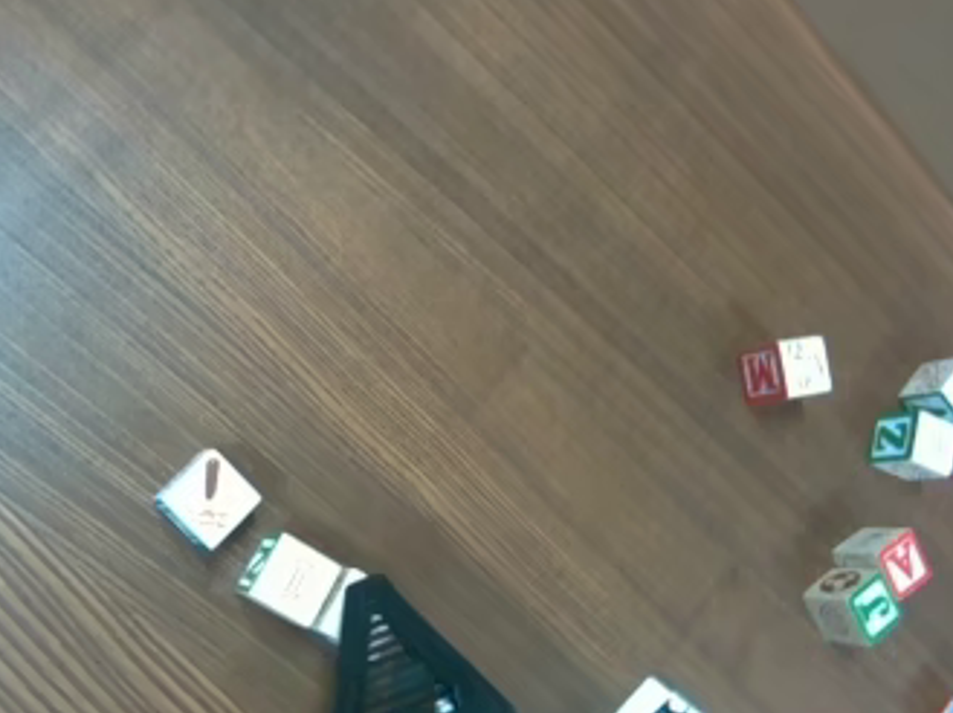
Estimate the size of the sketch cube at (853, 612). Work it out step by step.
Real size ≈ 3.9 cm
Endpoints: (853, 569), (853, 644)
Apparent size = 644 − 569 = 75 px
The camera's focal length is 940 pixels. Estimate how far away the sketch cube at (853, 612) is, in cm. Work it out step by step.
Depth = focal length × real size / apparent size = 940 × 3.9 / 75 = 48.9 cm
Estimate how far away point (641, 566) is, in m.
0.478
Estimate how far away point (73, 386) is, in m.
0.398
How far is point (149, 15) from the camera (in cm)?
42.2
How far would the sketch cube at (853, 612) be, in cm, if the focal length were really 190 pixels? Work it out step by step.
Depth = focal length × real size / apparent size = 190 × 3.9 / 75 = 9.9 cm
